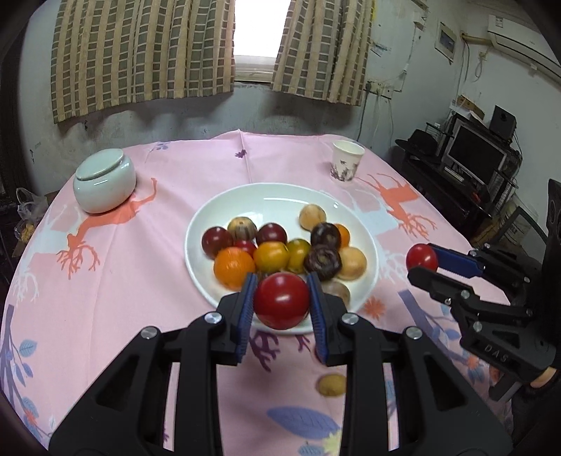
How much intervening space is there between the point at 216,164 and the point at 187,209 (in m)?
0.149

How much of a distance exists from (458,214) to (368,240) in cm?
93.9

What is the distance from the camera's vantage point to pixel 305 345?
0.195 meters

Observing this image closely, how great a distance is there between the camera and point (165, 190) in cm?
34.5

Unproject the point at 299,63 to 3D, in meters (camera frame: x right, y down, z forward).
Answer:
(0.082, -0.666, 0.724)

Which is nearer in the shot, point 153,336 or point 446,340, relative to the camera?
point 153,336

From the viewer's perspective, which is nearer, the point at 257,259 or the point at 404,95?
the point at 257,259

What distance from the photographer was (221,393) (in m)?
0.149

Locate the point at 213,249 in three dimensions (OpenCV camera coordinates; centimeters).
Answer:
(-7.8, 3.1, 24.2)

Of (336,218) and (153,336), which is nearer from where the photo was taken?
(153,336)

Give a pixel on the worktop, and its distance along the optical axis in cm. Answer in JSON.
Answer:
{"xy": [105, 281], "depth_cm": 20.2}

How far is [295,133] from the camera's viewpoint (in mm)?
1055

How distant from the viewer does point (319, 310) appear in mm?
87

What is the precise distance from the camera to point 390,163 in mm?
1317

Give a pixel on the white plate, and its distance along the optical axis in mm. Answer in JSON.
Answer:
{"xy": [196, 270], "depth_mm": 220}

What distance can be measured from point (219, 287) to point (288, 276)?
5.78 inches

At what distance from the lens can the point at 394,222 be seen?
36.7 cm

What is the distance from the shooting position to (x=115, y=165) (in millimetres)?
280

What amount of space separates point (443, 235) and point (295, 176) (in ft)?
1.112
